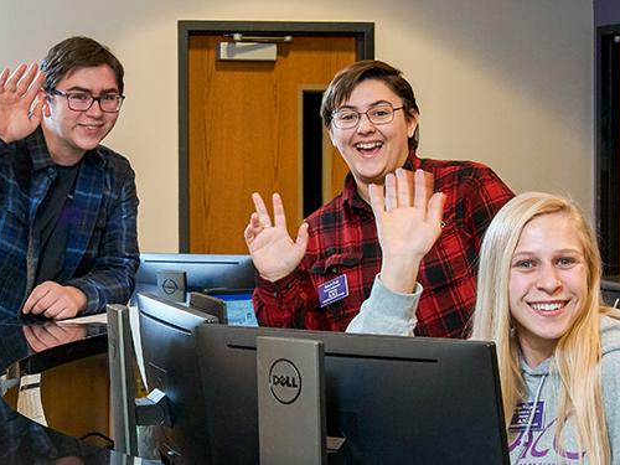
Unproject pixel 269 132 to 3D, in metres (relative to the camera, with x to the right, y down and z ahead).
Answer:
(-0.21, -0.52, 7.51)

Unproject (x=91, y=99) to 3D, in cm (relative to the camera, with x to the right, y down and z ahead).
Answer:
(-50, -30, 327)

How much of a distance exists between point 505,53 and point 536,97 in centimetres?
29

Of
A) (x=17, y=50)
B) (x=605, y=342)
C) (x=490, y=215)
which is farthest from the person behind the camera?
(x=17, y=50)

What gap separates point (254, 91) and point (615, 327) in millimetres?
5394

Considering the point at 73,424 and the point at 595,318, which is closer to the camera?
the point at 595,318

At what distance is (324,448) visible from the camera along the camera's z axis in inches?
70.9

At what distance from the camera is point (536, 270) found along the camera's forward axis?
224cm

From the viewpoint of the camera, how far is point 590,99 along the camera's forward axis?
7.80 m

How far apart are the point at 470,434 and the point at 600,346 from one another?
47 cm

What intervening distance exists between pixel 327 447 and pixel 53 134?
1699 mm

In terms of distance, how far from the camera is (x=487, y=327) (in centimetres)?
225

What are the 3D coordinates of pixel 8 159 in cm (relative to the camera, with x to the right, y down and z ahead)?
(-68, -17, 323)

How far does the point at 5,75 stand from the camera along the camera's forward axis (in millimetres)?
3147

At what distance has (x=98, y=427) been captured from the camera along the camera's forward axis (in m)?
3.36

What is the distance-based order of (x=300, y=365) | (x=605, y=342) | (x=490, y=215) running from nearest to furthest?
(x=300, y=365)
(x=605, y=342)
(x=490, y=215)

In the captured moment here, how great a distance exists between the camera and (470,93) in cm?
761

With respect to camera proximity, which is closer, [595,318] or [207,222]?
[595,318]

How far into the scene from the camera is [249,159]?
7.52m

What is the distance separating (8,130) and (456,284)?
1038 mm

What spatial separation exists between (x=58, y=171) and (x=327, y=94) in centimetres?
69

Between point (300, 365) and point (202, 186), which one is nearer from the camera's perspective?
point (300, 365)

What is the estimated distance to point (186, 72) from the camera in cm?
728
